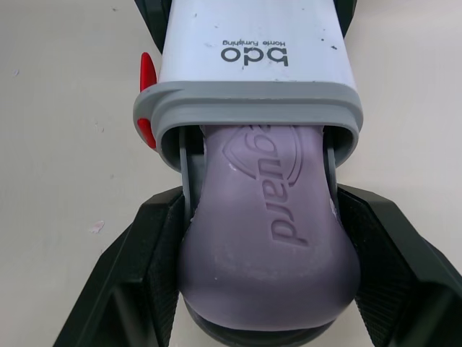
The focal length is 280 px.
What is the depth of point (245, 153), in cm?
7.8
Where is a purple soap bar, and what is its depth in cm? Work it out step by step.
Pixel: (268, 264)
Edge pixels: (269, 126), (269, 330)
Span in pixels = 330 - 126 = 204 px
Actual span ~ 5.4 cm
Depth = focal length * actual span / span in pixels = 280 * 5.4 / 204 = 7.4 cm
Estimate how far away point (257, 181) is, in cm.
7.5
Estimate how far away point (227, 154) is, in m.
0.080
